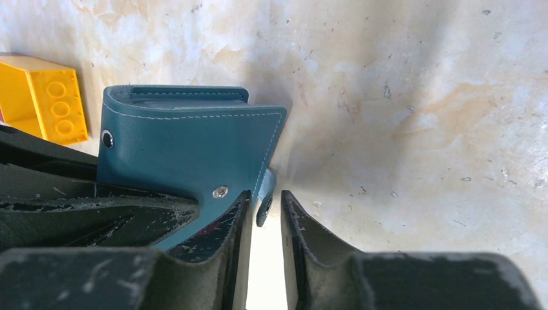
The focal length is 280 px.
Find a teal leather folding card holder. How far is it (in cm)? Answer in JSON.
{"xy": [189, 142], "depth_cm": 11.5}
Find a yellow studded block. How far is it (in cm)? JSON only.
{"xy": [41, 100], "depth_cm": 21.8}
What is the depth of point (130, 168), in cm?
10.7
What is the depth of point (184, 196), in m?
0.14
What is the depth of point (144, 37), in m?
0.18
